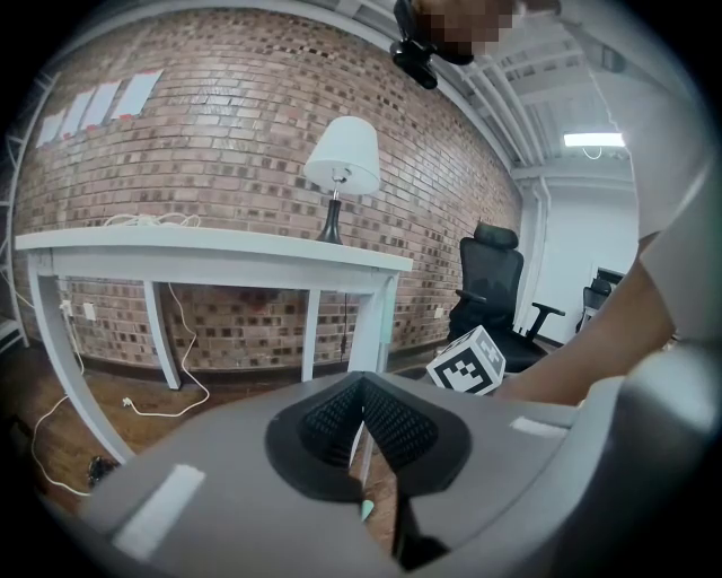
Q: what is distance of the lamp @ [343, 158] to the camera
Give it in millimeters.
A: 330
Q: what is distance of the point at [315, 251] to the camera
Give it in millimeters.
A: 216
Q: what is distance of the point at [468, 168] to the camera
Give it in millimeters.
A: 1231
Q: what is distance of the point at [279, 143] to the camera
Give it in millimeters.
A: 591
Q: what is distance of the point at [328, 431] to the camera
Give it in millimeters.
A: 67
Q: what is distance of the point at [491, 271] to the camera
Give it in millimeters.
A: 1008
